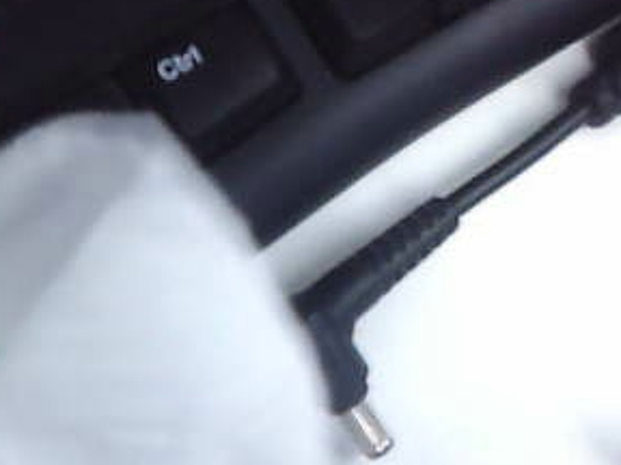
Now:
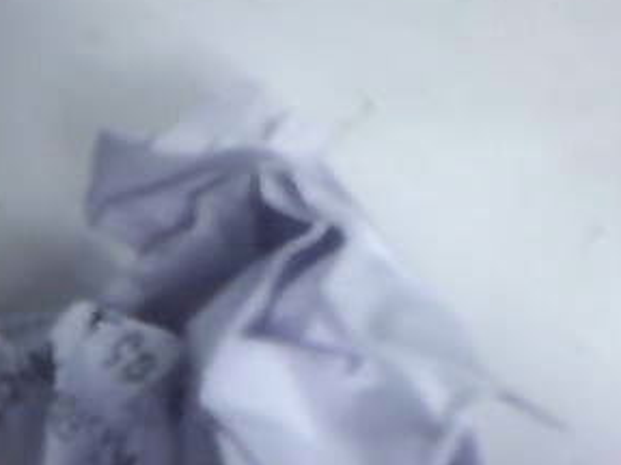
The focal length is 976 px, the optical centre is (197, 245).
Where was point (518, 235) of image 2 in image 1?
out of view
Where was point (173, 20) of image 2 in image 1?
out of view
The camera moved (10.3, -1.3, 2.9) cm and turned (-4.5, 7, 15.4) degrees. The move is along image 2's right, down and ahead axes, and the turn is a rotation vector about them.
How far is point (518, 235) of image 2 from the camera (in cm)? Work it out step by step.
Same point in image 1: out of view, so can't triangulate
Depth ≈ 14.5 cm
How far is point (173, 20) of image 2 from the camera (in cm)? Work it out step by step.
Same point in image 1: out of view, so can't triangulate
Depth ≈ 14.6 cm
